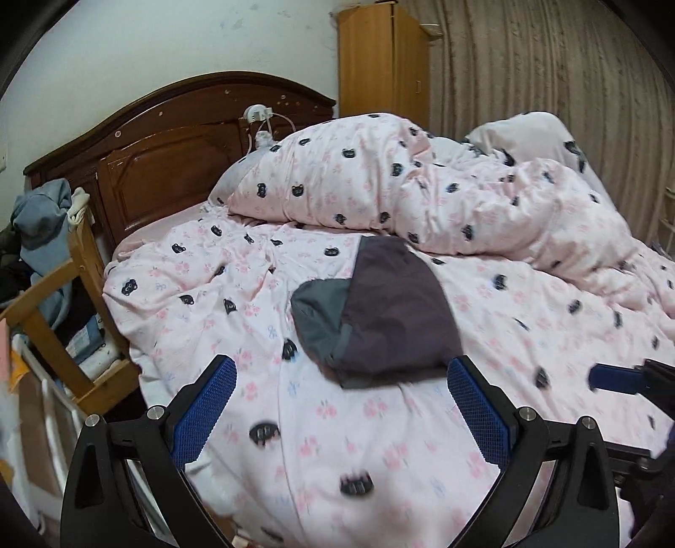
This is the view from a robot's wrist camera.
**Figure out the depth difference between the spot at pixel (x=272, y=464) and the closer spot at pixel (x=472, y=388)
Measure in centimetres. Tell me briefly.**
It's 11.5 centimetres farther away.

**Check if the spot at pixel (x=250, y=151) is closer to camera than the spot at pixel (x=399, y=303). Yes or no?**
no

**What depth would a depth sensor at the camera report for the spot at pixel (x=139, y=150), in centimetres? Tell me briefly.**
About 66.4 centimetres from the camera.

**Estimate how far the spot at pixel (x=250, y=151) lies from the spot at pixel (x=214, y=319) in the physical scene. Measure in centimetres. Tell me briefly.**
Approximately 106.3 centimetres.

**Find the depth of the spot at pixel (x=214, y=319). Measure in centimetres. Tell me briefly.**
Estimated at 32.2 centimetres.

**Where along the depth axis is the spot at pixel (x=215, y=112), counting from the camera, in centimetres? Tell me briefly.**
It's 88.1 centimetres away.

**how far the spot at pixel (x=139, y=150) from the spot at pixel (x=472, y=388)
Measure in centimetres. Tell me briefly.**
About 113.5 centimetres.

